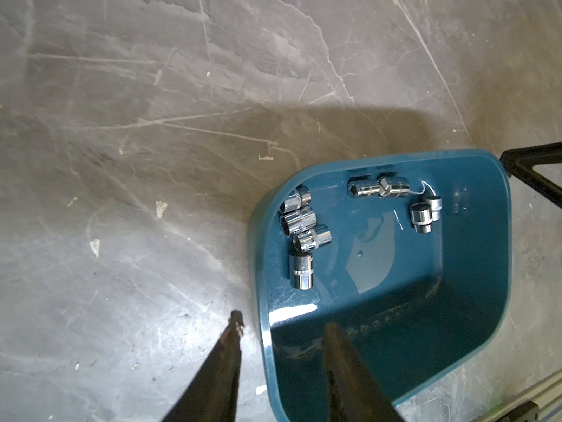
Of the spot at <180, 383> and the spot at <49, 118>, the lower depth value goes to the spot at <49, 118>.
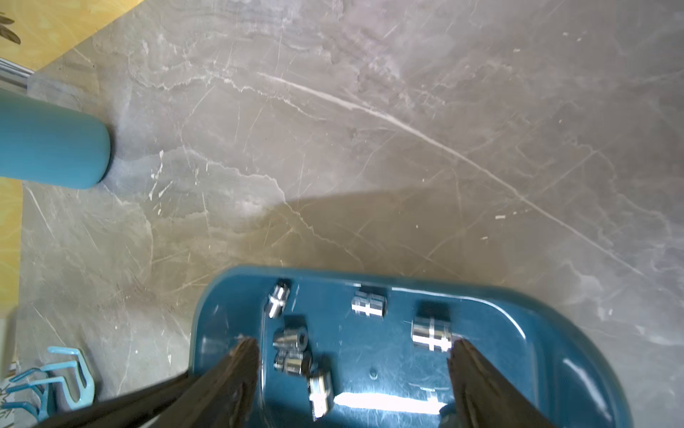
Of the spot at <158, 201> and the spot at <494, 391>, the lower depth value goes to the spot at <494, 391>.
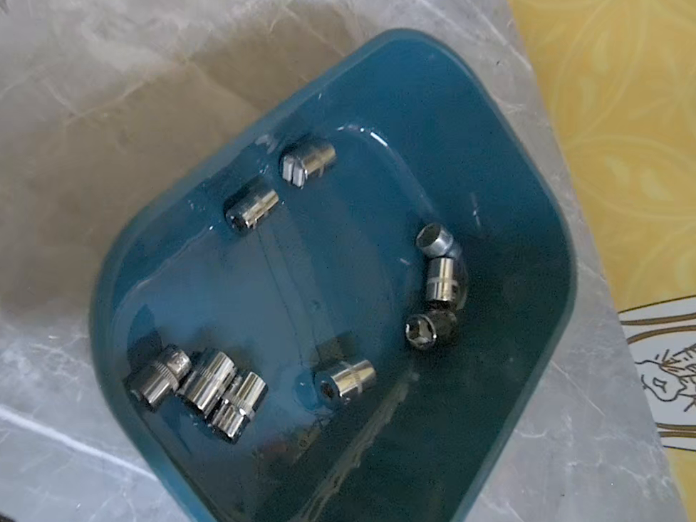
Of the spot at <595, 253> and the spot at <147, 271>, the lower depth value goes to the spot at <147, 271>.
